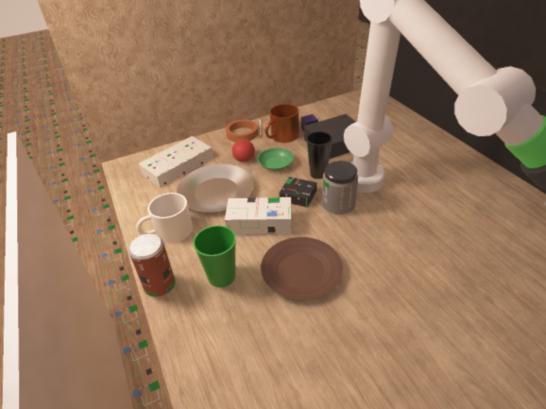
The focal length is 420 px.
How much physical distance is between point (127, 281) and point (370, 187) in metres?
1.214

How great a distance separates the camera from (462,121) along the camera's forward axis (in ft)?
2.187

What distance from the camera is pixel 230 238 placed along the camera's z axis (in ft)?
2.786

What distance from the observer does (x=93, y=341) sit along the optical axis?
1.142m

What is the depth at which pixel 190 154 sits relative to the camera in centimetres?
117.7

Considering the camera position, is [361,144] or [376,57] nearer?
[376,57]

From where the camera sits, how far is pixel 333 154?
118.9 centimetres

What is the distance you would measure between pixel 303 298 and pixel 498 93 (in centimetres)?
47.6

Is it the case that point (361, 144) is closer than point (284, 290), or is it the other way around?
point (284, 290)

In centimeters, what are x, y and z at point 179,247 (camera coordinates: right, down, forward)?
(-21.3, 9.7, 96.2)

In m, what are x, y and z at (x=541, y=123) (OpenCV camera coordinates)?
(0.404, -0.122, 0.645)

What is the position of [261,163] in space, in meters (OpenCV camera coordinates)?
(-0.033, -0.111, 1.167)

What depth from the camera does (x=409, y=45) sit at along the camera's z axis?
129.3cm

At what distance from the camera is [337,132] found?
120.5cm

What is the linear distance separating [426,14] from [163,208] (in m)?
0.677

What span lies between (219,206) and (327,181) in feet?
0.898

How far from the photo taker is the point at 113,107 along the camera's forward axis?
51.53 inches

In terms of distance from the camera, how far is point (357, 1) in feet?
4.816

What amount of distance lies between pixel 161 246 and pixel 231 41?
82.0 centimetres

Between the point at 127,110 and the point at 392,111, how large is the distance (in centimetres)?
84.4
